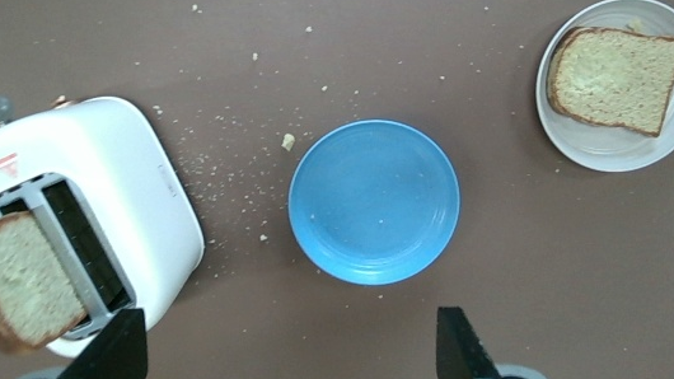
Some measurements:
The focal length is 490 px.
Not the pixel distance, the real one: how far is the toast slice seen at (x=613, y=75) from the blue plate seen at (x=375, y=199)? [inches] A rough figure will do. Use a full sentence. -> The Euclidean distance from the toast slice seen at (x=613, y=75) to the blue plate seen at (x=375, y=199) measures 12 in.
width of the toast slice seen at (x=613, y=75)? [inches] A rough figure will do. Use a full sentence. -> From the image, the width of the toast slice seen at (x=613, y=75) is estimated at 5 in.
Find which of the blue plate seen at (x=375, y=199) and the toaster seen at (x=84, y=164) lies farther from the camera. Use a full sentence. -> Of the blue plate seen at (x=375, y=199) and the toaster seen at (x=84, y=164), the one sitting further away is the blue plate.
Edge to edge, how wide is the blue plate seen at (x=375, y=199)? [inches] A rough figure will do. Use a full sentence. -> From the image, the width of the blue plate seen at (x=375, y=199) is estimated at 8 in.
